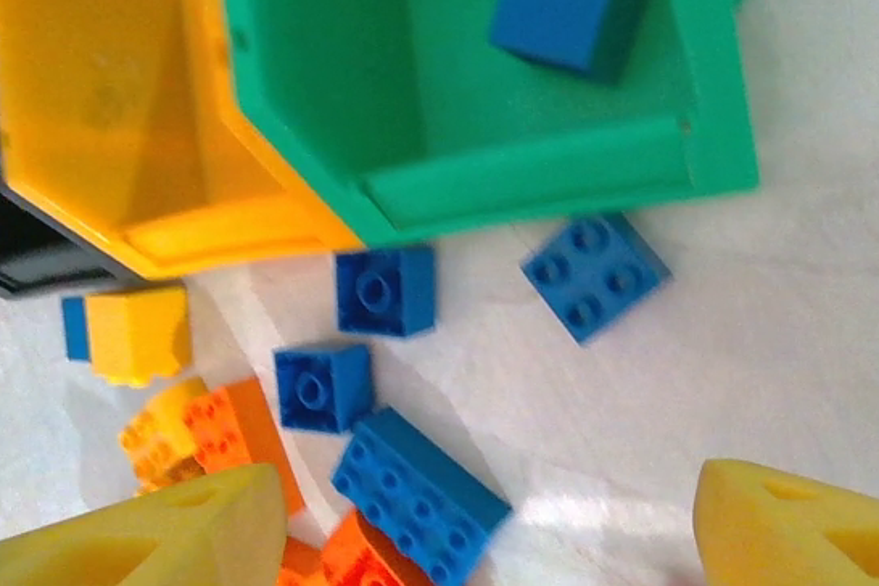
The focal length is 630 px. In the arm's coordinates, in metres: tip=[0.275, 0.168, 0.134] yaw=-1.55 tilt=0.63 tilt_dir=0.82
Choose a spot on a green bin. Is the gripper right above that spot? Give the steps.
Green bin: at (388, 63)
Spot straight below the gripper: (664, 354)
Gap right in the picture ≈ -0.085 m
Gap up in the picture ≈ 0.097 m
Picture right, in the arm's axes = (cos(yaw), sin(yaw)) = (cos(-1.55), sin(-1.55)) = (0.021, -1.000)
Picture up, in the arm's axes = (-sin(yaw), cos(yaw)) = (1.000, 0.021)
Move = gap right · picture right + gap up · picture up = -0.085 · (0.021, -1.000) + 0.097 · (1.000, 0.021) = (0.095, 0.087) m
Target = tip + move = (0.275, 0.168) + (0.095, 0.087) = (0.370, 0.255) m
Distance to move = √(0.095² + 0.087²) = 0.129 m
Lined up (within 0.02 m)? 0.129 ≥ 0.02, so no
